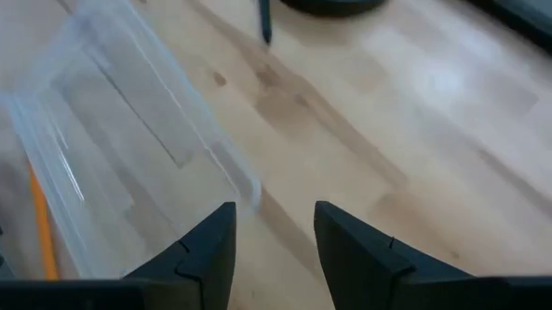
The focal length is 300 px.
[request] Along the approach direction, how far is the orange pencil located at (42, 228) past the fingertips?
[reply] Approximately 4 inches
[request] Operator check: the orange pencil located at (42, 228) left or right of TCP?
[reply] Left
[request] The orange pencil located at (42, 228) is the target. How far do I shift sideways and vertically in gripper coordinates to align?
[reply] Left by 7 inches, then down by 3 inches
